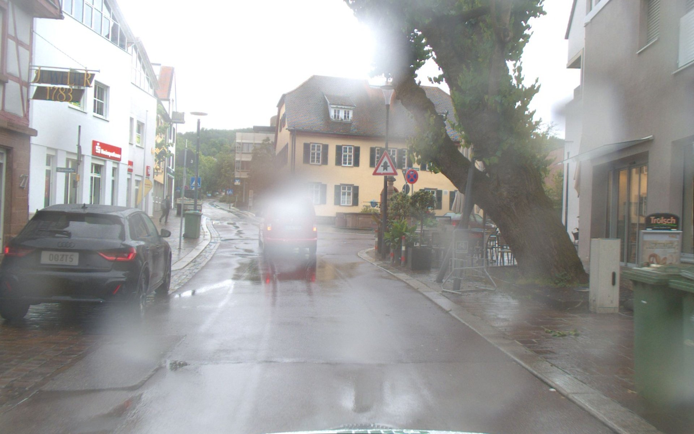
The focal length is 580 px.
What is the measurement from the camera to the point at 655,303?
15.5 ft

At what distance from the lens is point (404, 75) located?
12.8 m

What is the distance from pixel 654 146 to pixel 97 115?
80.7 feet

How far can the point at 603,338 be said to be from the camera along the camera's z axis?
7.12 metres

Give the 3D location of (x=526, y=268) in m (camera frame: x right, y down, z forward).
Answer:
(3.39, 1.02, 11.37)

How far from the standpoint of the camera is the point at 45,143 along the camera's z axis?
23.6 m

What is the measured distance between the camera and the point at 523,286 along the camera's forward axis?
36.2 ft

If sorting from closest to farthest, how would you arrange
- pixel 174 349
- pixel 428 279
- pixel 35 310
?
1. pixel 174 349
2. pixel 35 310
3. pixel 428 279

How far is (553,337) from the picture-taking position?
7.12 m

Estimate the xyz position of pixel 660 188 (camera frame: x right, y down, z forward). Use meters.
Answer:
(6.88, -0.53, 13.06)

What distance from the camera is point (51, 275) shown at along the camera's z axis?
7.19 meters

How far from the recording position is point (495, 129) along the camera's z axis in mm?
10291

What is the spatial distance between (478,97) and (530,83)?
894 millimetres

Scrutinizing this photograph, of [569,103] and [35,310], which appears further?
[569,103]

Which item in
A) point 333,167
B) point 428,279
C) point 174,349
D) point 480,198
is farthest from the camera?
point 333,167

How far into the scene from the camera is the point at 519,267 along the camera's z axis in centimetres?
1151

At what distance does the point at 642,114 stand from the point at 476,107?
19.7 feet

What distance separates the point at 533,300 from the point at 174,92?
67.8m

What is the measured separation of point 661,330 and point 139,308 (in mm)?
5851

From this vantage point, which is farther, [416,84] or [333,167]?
[333,167]

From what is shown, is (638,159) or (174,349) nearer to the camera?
(174,349)

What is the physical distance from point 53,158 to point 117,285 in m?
20.3

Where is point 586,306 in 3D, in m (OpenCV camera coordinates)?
(3.64, 1.39, 9.12)
